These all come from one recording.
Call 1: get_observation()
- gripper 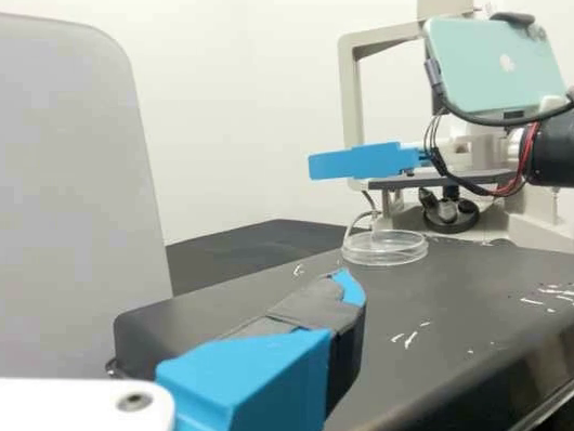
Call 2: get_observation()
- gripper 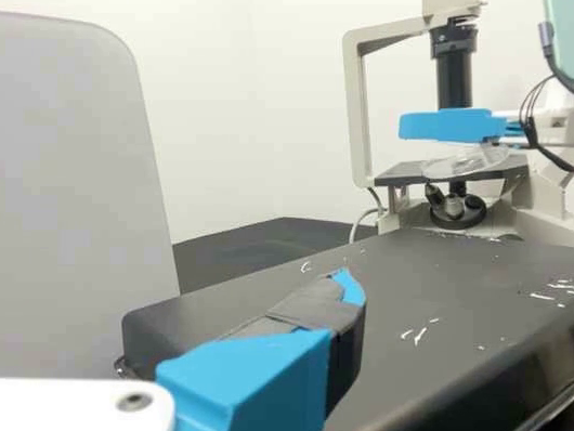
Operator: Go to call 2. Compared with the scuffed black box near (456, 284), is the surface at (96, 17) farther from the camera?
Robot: Yes
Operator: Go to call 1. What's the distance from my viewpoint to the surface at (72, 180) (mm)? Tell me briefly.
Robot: Looks like 382 mm.
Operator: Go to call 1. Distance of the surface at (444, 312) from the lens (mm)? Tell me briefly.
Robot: Maybe 315 mm.
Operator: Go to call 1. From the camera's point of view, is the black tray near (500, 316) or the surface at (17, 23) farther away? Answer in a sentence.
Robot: That's the surface at (17, 23).
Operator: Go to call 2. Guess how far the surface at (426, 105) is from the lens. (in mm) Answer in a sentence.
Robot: I'd say 1015 mm.
